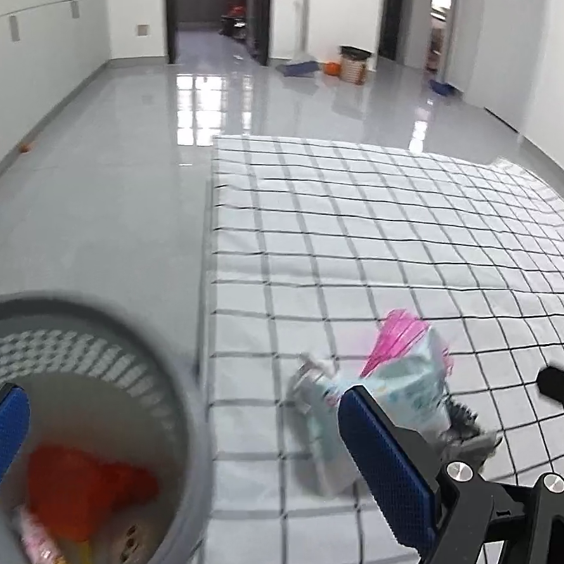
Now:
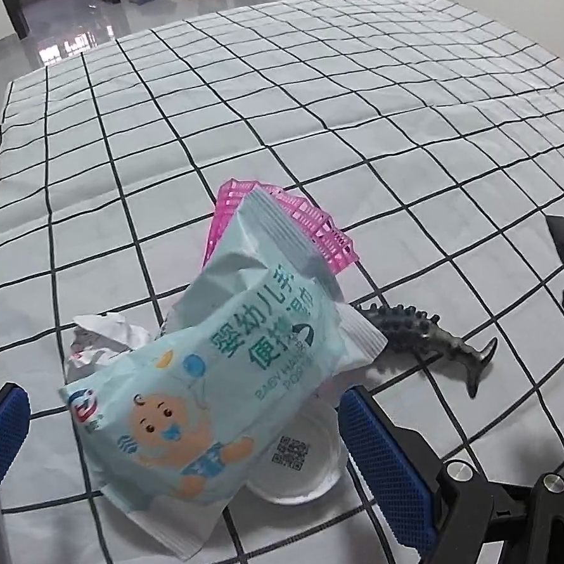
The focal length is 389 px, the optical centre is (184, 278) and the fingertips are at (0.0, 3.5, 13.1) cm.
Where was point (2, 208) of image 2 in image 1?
[227, 253]
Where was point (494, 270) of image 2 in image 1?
[512, 404]
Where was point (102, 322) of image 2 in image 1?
[325, 363]
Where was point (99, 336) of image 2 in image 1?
[323, 370]
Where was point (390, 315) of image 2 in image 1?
[453, 407]
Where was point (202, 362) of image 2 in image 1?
[397, 396]
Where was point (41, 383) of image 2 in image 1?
[259, 385]
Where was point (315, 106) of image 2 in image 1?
[441, 266]
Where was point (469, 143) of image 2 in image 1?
[525, 323]
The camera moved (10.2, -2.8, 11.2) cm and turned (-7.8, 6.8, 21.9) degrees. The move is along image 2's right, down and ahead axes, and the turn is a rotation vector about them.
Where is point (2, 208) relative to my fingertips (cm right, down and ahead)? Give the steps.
In image 1: (227, 253)
Lens distortion: too large to triangulate
Estimated depth ≈ 24.6 cm
Right of the camera ≈ -12.7 cm
Down from the camera ≈ -4.9 cm
Offset = (right, down, depth) − fingertips = (-12.7, -4.9, 24.6) − (0.0, 3.5, 13.1) = (-12.7, -8.4, 11.5) cm
Between the fingers? no
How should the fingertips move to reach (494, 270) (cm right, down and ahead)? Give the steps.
In image 1: (512, 404)
Lens distortion: too large to triangulate
Estimated depth ≈ 15.0 cm
Right of the camera ≈ 15.6 cm
Down from the camera ≈ -0.4 cm
Offset = (right, down, depth) − fingertips = (15.6, -0.4, 15.0) − (0.0, 3.5, 13.1) = (15.6, -3.9, 1.9) cm
Between the fingers? no
